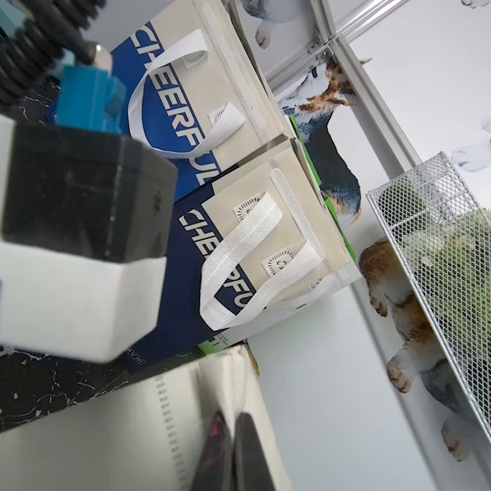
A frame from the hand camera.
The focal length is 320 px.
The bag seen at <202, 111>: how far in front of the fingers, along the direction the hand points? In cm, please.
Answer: approximately 33.4 cm
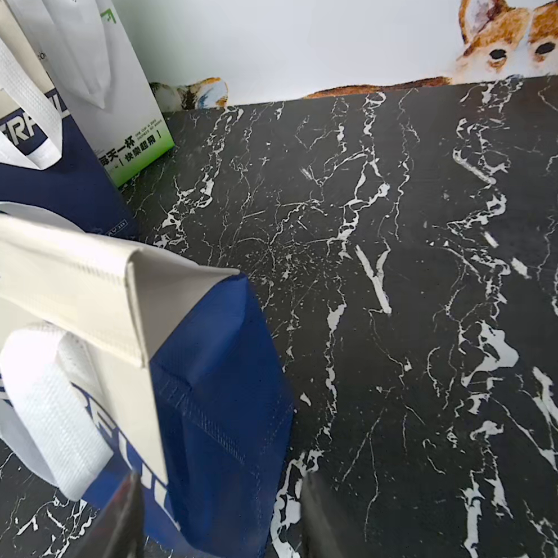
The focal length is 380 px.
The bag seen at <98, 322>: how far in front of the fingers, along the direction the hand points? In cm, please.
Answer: approximately 3.6 cm
